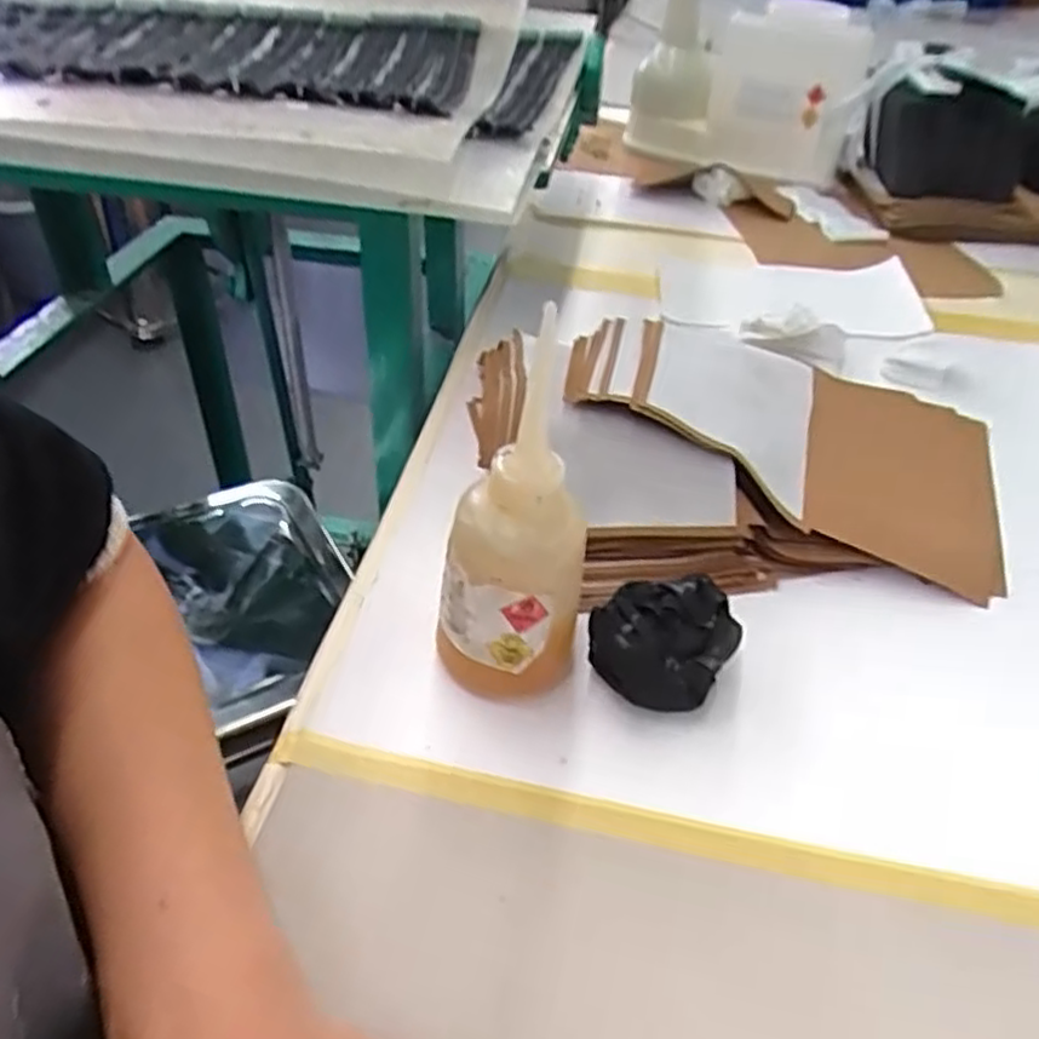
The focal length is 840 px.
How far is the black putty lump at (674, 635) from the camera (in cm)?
38.6
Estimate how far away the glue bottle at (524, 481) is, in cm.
34.7
